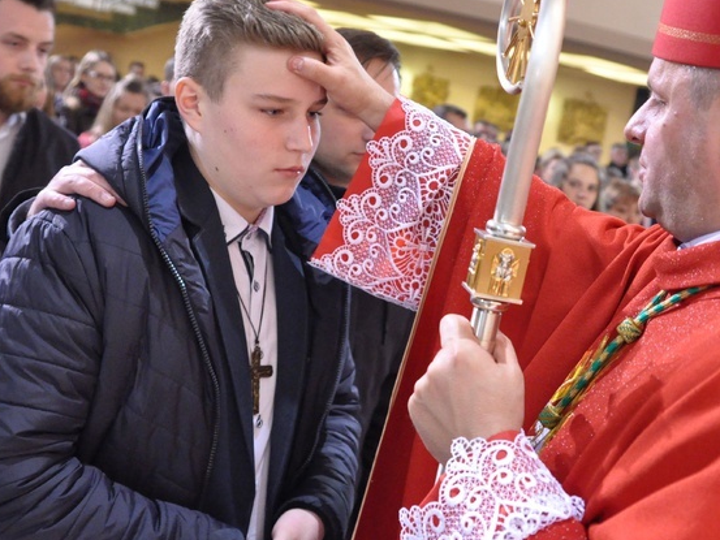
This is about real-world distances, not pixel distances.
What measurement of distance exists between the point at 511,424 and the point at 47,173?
2510 mm

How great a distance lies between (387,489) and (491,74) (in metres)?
13.7

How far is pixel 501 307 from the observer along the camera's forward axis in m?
1.50

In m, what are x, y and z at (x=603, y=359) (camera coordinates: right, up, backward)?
(0.40, -0.15, -1.65)

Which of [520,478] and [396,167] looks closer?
[520,478]

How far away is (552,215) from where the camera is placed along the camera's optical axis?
1.98 m

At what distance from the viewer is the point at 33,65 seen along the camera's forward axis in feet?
12.1

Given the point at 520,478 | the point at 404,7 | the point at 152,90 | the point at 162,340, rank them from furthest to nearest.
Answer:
1. the point at 404,7
2. the point at 152,90
3. the point at 162,340
4. the point at 520,478

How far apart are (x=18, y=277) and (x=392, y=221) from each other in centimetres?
72

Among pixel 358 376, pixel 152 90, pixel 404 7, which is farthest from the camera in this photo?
pixel 404 7

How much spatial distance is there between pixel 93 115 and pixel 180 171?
5.77 metres

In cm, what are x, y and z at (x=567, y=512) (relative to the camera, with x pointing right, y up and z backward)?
(29, -34, -141)

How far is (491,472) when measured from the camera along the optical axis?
1.44 m

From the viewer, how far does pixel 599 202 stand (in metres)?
7.66

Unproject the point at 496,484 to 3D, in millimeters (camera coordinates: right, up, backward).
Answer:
(193, -303, -1428)

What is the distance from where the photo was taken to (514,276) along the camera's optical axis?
4.69 feet

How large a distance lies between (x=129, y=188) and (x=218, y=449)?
0.49 meters

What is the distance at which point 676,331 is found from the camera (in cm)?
152

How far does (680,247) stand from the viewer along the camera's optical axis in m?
1.62

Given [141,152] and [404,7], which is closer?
[141,152]

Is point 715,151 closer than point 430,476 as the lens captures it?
Yes

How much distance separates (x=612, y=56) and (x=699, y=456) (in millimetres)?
12888

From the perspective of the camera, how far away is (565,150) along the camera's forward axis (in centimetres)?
1576
